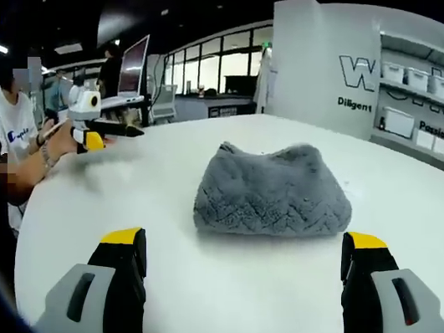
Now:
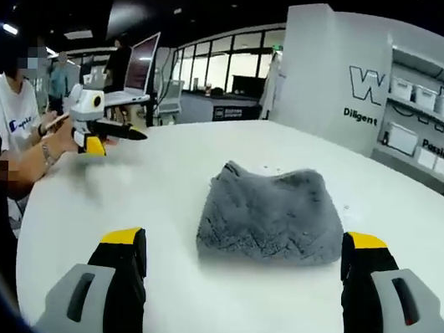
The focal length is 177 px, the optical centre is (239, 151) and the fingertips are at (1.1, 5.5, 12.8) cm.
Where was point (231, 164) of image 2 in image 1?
[226, 144]
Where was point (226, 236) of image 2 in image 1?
[223, 205]
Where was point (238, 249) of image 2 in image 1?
[237, 219]
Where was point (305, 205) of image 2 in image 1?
[304, 176]
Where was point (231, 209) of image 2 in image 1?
[227, 182]
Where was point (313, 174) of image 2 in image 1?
[309, 148]
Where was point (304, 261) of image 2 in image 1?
[308, 231]
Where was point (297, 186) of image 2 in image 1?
[294, 160]
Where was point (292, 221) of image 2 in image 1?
[291, 189]
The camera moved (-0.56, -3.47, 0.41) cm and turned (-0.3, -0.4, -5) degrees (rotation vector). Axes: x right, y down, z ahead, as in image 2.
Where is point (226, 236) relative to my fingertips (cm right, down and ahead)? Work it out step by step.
Same point in image 1: (223, 205)
Lens distortion: too large to triangulate
Depth: about 16.6 cm
Right of the camera: about -1.4 cm
Down from the camera: about 8.6 cm
From the fingertips = (right, down, depth) - fingertips = (-1.4, 8.6, 16.6) - (1.1, 5.5, 12.8) = (-2.5, 3.1, 3.8) cm
If I closed now, would that point be between the fingertips? no
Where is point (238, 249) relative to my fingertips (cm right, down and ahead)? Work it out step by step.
Same point in image 1: (237, 219)
Lens distortion: too large to triangulate
Depth: about 16.6 cm
Right of the camera: about -0.1 cm
Down from the camera: about 10.3 cm
From the fingertips = (right, down, depth) - fingertips = (-0.1, 10.3, 16.6) - (1.1, 5.5, 12.8) = (-1.2, 4.8, 3.8) cm
If I closed now, would that point be between the fingertips? no
